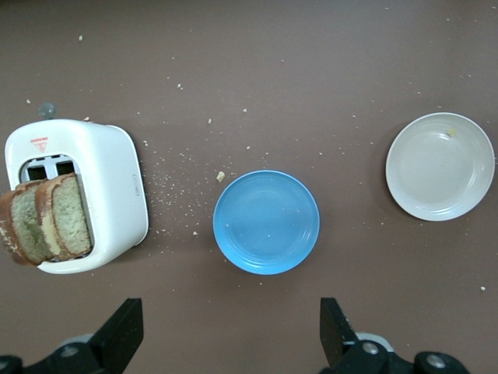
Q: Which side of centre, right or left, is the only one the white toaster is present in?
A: Left
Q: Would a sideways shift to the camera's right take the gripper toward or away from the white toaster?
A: Away from
